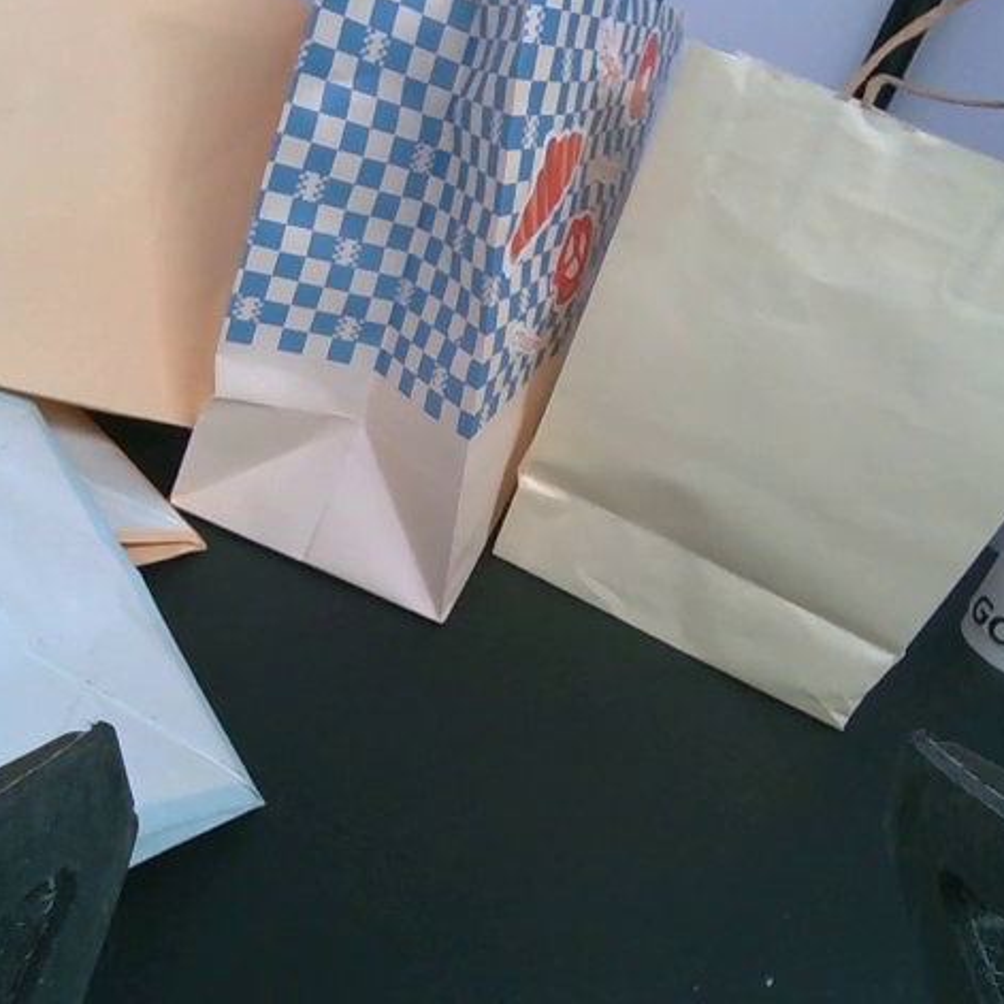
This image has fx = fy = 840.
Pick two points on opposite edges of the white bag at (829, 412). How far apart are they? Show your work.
True span: about 26.3 cm
Edges: (720, 666), (946, 144)
Span in the image = sqrt((946 - 720)^2 + (666 - 144)^2) = 569 px
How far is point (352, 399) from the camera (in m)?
0.403
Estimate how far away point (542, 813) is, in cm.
33.6
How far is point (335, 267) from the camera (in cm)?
36.5
